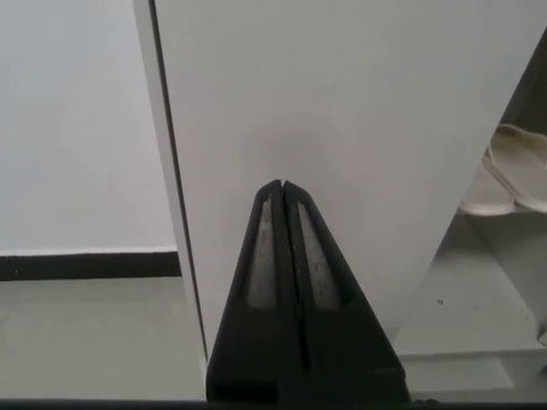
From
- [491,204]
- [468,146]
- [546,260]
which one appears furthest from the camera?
[546,260]

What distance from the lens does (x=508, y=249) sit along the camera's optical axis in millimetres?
578

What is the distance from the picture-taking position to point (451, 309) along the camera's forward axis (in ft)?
1.777

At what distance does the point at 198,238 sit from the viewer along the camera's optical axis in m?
0.303

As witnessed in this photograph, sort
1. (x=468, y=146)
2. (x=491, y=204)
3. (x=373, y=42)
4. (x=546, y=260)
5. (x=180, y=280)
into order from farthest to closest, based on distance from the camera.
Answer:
(x=180, y=280), (x=546, y=260), (x=491, y=204), (x=468, y=146), (x=373, y=42)

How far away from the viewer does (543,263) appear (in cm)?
51.6

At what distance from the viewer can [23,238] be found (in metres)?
0.614

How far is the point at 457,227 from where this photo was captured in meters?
0.655

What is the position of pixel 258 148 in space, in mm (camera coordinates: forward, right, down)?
(258, -11, -39)

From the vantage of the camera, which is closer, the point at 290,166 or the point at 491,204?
the point at 290,166

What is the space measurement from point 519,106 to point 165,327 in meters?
0.643

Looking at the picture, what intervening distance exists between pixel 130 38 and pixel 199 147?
27.5cm

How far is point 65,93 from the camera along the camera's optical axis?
471 millimetres

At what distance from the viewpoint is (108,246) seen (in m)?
0.642

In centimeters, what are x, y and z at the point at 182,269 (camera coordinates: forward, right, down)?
(32.3, -8.0, 5.7)

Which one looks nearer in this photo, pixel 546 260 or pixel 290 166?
pixel 290 166

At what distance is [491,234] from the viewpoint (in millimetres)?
617

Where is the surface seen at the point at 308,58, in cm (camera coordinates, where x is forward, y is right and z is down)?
(22.4, 2.0, -8.7)

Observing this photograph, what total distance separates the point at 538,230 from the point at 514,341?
15.1cm

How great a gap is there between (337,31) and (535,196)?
1.021ft

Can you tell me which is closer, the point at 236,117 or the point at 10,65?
the point at 236,117

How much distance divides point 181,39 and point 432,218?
24.3 cm

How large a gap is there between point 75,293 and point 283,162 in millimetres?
570
